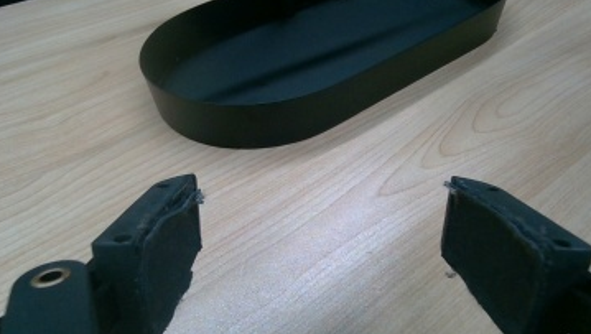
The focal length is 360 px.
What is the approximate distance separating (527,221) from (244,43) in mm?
257

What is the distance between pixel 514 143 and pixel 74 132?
26.2 cm

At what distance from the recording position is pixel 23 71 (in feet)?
0.932

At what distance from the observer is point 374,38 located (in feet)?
0.933

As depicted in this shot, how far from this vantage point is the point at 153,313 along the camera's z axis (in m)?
0.071

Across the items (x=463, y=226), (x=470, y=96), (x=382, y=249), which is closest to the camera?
(x=463, y=226)

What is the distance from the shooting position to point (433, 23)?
11.64 inches

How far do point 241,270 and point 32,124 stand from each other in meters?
0.188

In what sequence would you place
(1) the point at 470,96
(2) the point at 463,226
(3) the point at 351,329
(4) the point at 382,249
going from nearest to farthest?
(2) the point at 463,226, (3) the point at 351,329, (4) the point at 382,249, (1) the point at 470,96

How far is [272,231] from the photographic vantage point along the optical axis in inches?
6.50

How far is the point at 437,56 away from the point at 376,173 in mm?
108

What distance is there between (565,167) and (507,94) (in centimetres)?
6.4

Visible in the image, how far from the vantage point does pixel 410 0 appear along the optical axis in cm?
33.0

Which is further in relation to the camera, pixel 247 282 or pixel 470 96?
pixel 470 96

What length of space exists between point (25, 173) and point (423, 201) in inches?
8.63

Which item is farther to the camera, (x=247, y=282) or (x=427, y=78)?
(x=427, y=78)

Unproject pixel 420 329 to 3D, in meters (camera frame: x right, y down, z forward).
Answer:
(0.046, 0.060, 0.131)

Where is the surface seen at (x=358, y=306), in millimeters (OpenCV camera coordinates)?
(24, 55, 138)

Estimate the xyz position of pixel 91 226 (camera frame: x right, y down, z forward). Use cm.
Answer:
(-10.1, 2.9, 17.2)

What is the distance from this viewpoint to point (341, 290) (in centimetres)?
14.3

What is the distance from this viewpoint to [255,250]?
0.158 meters

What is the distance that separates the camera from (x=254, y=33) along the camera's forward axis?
0.299m

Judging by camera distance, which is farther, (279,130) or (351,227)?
(279,130)
